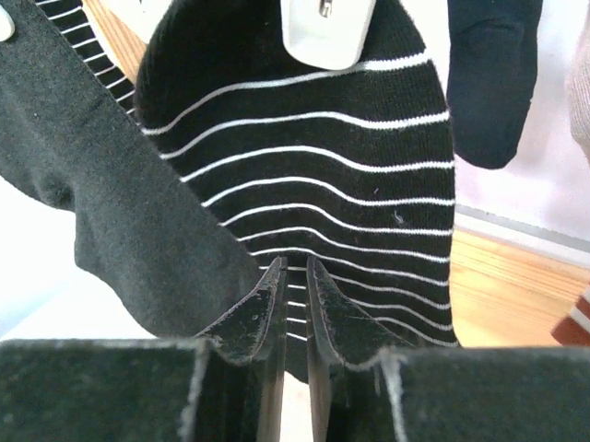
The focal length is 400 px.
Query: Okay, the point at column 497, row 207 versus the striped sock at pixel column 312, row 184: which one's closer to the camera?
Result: striped sock at pixel column 312, row 184
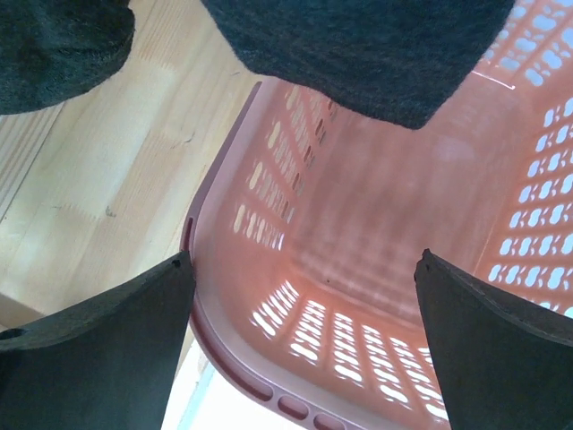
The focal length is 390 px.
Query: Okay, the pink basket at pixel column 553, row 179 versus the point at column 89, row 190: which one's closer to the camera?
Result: pink basket at pixel column 553, row 179
